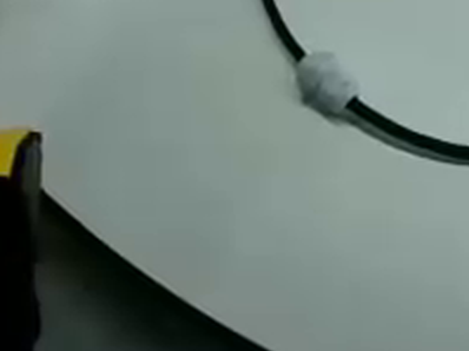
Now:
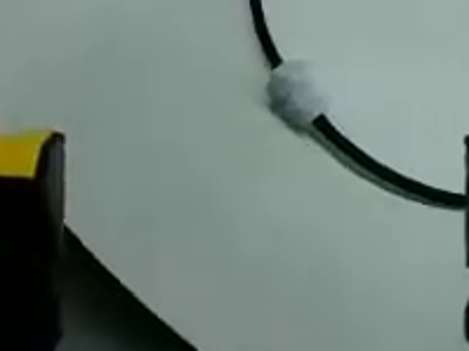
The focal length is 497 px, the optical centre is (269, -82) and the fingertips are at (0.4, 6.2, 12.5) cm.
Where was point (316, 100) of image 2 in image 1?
[346, 84]
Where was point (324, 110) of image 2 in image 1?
[355, 92]
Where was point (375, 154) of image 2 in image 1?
[415, 128]
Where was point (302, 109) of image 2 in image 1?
[334, 96]
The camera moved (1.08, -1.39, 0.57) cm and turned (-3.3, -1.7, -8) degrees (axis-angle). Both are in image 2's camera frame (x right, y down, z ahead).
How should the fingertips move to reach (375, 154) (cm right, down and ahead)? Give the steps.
In image 1: (415, 128)
Lens distortion: large, but it mostly cancels out here
Without the rotation = (415, 128) rotated by (3.3, 1.7, 8) degrees = (399, 115)
Disparity in y = 115 - 154 = -39 px
Pixels from centre = 115 - (-82) = 197 px
Depth = (focal length * move down - pixels from centre * move ahead) / disparity = (497 * (-1.39) - 197 * 0.57) / (-39) = (-690.83 - 112.29) / (-39) = -803.12 / (-39) = 20.6 cm
Right of the camera ~ 4.9 cm
Down from the camera ~ 10.8 cm
From the fingertips = (right, down, depth) - fingertips = (4.9, 10.8, 20.6) - (0.4, 6.2, 12.5) = (4.5, 4.6, 8.1) cm
Between the fingers? no
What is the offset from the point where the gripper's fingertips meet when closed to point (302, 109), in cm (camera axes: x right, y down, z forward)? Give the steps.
In image 1: (334, 96)
Lens distortion: large, but it mostly cancels out here
Without the rotation = (334, 96) rotated by (3.3, 1.7, 8) degrees = (325, 73)
Disparity in y = 73 - 109 = -36 px
Pixels from centre = 73 - (-82) = 155 px
Depth = (focal length * move down - pixels from centre * move ahead) / disparity = (497 * (-1.39) - 155 * 0.57) / (-36) = (-690.83 - 88.35) / (-36) = -779.18 / (-36) = 21.6 cm
Right of the camera ~ 1.6 cm
Down from the camera ~ 8.8 cm
From the fingertips = (right, down, depth) - fingertips = (1.6, 8.8, 21.6) - (0.4, 6.2, 12.5) = (1.2, 2.6, 9.1) cm
Between the fingers? no
